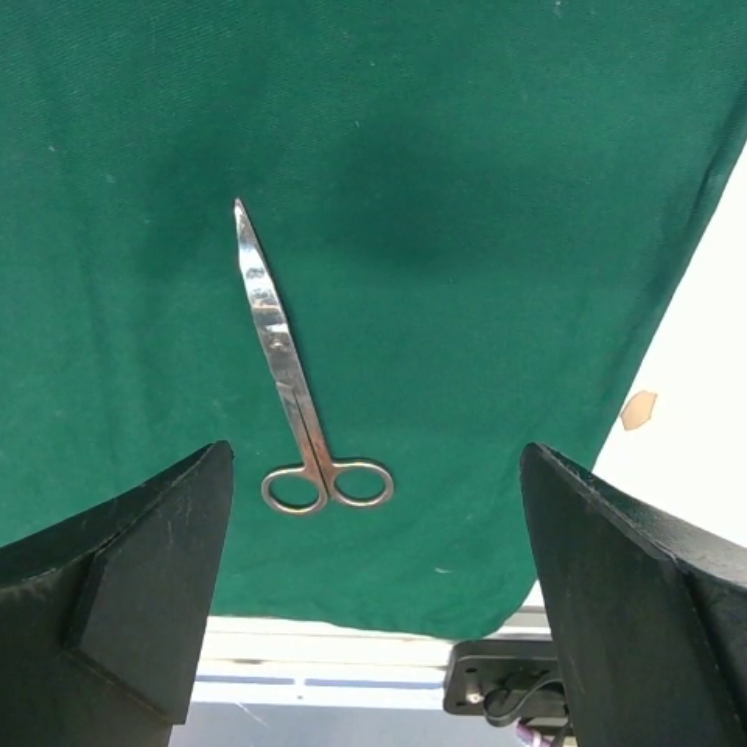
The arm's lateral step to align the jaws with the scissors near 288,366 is 0.030 m left.
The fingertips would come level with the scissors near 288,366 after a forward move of 0.057 m.
